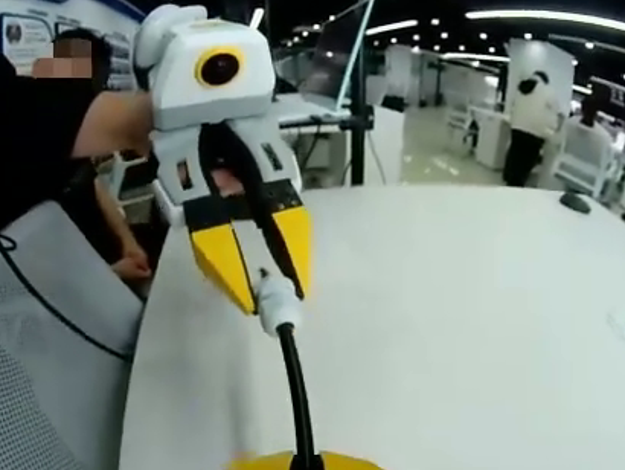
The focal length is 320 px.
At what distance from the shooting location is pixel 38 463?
11.5 centimetres

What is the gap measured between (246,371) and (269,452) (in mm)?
79

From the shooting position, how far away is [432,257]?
412mm

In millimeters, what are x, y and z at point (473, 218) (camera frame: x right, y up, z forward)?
(286, 39, 530)

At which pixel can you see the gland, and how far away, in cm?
[279,301], 14.8 cm

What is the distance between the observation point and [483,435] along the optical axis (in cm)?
18.6

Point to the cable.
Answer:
(291,376)

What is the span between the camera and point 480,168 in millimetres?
3624

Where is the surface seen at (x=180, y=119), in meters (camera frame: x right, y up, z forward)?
(-0.080, 0.075, 0.183)

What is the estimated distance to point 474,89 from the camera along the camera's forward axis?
4.53m

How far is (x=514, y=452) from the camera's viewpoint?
0.17m

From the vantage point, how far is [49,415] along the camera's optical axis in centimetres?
14.9

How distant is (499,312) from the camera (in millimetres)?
313

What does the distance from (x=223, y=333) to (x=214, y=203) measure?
0.546 ft

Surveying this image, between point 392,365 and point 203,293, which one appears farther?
point 203,293

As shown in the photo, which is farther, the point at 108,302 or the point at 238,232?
the point at 238,232

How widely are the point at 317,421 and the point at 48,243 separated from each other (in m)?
0.29

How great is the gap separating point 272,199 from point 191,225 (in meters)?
0.05

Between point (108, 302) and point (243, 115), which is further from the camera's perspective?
point (108, 302)
